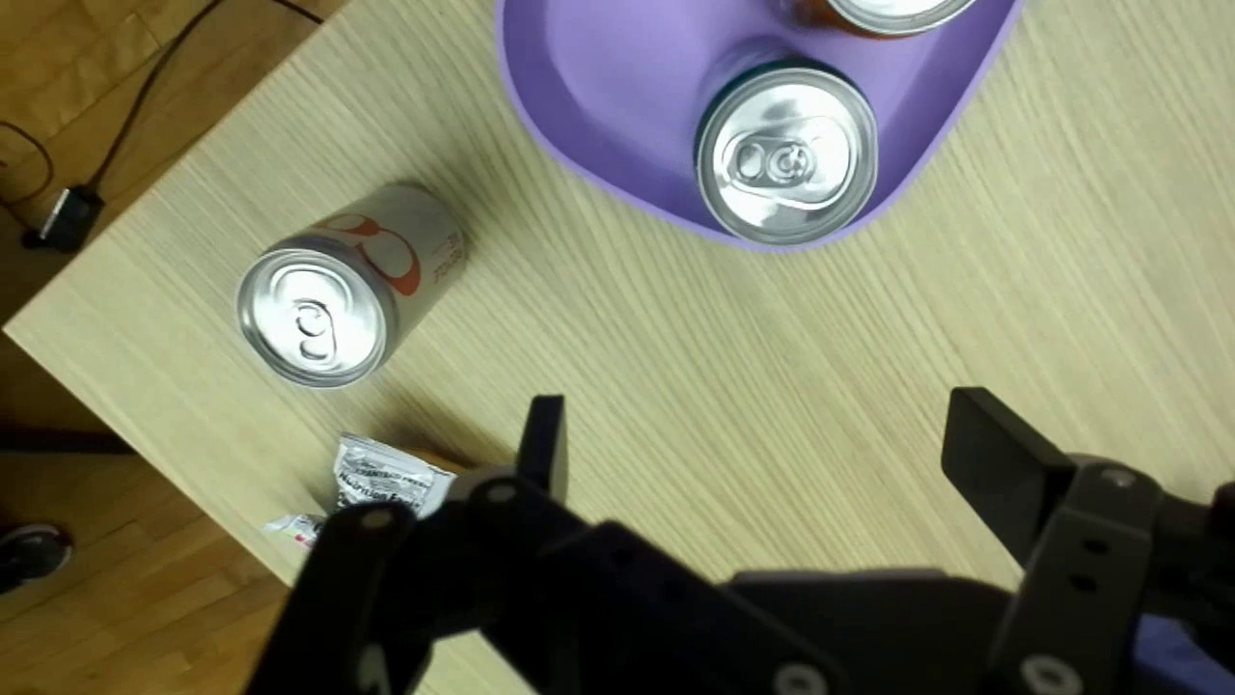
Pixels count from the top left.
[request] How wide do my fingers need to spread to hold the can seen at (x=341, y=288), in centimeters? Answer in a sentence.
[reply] Measured across, the can seen at (x=341, y=288) comes to 5.1 centimeters.
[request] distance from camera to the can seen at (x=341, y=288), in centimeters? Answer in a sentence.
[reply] The can seen at (x=341, y=288) sits 24.2 centimeters from the camera.
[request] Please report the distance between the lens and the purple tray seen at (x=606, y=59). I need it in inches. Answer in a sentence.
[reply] Measured from the camera, the purple tray seen at (x=606, y=59) is 11.9 inches away.
